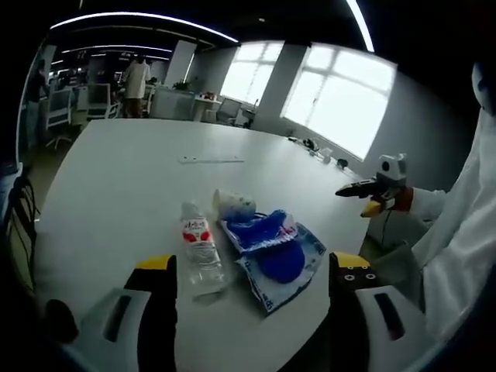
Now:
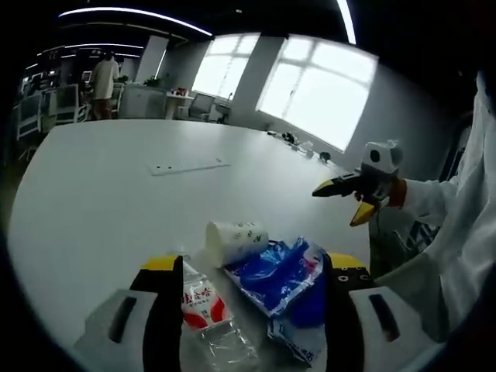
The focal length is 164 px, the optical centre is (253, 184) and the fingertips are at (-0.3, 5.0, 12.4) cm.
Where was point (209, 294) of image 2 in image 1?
[203, 226]
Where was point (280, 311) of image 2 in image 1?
[251, 251]
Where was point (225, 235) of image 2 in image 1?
[222, 196]
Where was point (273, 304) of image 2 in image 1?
[247, 245]
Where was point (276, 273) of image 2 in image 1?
[255, 226]
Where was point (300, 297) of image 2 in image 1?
[271, 249]
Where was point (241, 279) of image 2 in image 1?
[227, 223]
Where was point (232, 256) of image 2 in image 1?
[226, 213]
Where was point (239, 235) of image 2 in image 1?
[232, 198]
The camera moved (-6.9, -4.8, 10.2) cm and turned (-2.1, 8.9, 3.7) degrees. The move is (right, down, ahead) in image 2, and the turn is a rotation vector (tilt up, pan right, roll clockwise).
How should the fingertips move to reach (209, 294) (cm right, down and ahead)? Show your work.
In image 1: (203, 226)
Lens distortion: too large to triangulate
Depth ≈ 13.4 cm
Right of the camera ≈ -4.4 cm
Down from the camera ≈ 11.2 cm
Offset = (right, down, depth) − fingertips = (-4.4, 11.2, 13.4) − (-0.3, 5.0, 12.4) = (-4.1, 6.2, 1.0) cm
If I closed now, would that point be between the fingertips? no
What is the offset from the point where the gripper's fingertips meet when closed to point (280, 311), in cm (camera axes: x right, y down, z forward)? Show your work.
In image 1: (251, 251)
Lens distortion: too large to triangulate
Depth ≈ 14.8 cm
Right of the camera ≈ 3.3 cm
Down from the camera ≈ 15.0 cm
Offset = (right, down, depth) − fingertips = (3.3, 15.0, 14.8) − (-0.3, 5.0, 12.4) = (3.6, 10.0, 2.4) cm
If I closed now, would that point be between the fingertips? no
